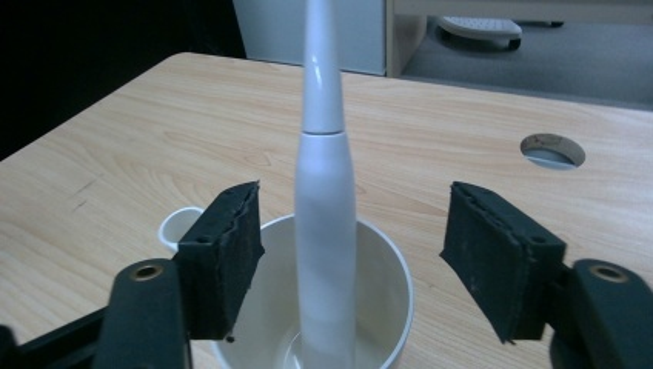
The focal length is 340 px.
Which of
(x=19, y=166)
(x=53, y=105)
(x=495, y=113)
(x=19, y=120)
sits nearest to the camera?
(x=495, y=113)

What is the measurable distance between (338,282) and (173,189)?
9.70 inches

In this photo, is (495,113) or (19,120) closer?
(495,113)

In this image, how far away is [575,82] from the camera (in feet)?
4.446

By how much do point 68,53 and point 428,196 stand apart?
3.658 feet

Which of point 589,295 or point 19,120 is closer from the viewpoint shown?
point 589,295

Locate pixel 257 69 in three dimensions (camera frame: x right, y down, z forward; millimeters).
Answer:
(-96, -162, 472)

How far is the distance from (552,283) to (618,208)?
0.244m

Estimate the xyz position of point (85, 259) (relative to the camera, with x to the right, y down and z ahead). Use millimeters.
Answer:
(-197, 62, 272)

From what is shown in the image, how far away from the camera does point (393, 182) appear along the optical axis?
28.9cm

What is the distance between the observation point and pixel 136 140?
0.385 m

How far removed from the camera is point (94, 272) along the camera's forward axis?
0.261 metres

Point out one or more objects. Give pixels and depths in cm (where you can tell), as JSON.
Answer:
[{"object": "cup", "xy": [388, 306]}, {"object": "toothbrush", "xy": [322, 231], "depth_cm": 11.7}]

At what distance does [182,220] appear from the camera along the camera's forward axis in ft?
0.512

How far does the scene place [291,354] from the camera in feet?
0.593

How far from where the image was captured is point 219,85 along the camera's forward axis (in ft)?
1.488

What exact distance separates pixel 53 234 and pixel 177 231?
22.8cm

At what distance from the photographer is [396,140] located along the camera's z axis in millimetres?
329
